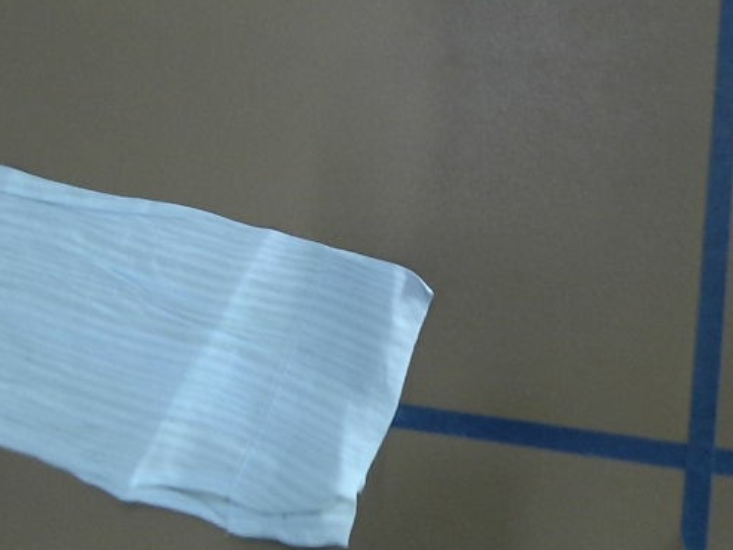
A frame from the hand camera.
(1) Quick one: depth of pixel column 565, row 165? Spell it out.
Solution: Twenty-nine centimetres
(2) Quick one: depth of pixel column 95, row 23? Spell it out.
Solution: Thirty-three centimetres
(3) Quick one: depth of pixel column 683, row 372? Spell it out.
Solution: Twenty-six centimetres
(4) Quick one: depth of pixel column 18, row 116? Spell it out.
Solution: Thirty-three centimetres
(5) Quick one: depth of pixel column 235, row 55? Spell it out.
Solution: Thirty-two centimetres
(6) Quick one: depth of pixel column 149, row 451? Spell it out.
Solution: Twenty-nine centimetres
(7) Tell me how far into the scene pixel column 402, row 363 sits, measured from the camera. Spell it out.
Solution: Twenty-eight centimetres
